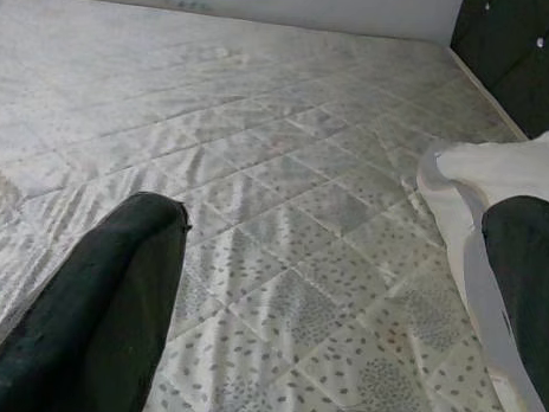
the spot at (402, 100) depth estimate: 99 centimeters
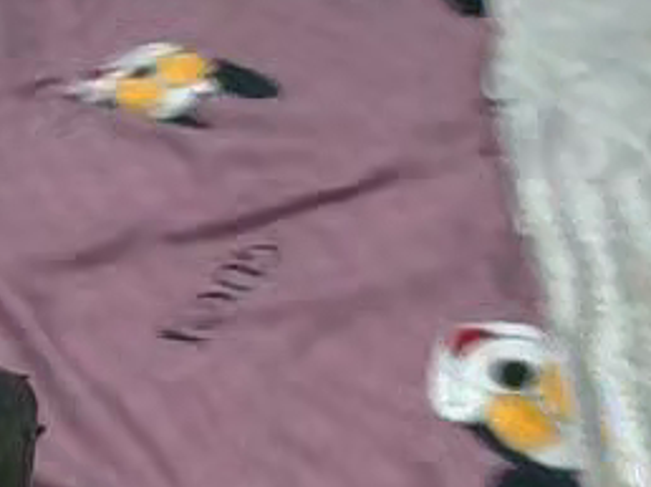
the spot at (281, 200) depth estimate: 59 centimeters
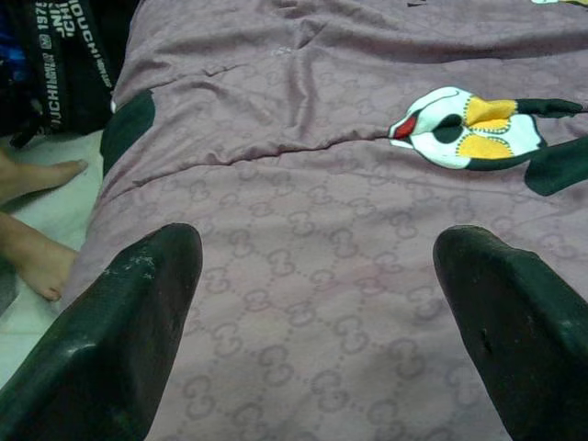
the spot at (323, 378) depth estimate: 14 centimeters
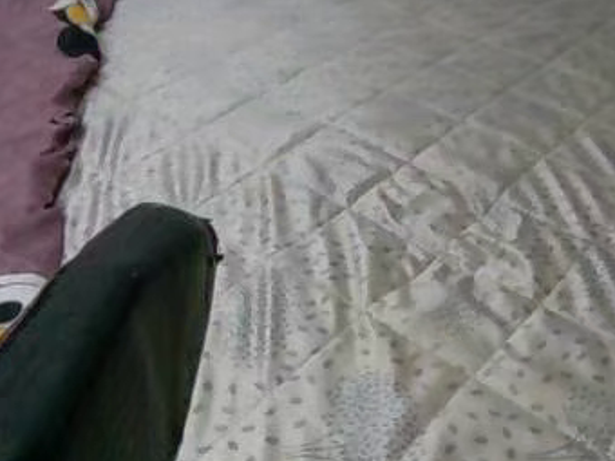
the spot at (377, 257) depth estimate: 59 centimeters
